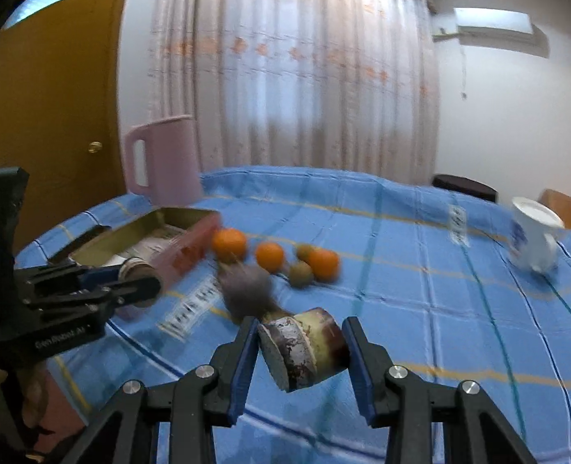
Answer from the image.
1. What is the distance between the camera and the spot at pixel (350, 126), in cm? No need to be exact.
It's 152 cm away.
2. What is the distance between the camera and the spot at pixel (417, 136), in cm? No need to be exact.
It's 195 cm away.
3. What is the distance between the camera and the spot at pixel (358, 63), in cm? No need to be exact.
It's 138 cm away.
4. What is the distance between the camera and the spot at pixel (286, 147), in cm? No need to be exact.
It's 140 cm away.
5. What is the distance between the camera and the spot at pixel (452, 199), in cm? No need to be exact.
It's 40 cm away.
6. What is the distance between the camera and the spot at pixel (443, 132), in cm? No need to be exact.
It's 203 cm away.
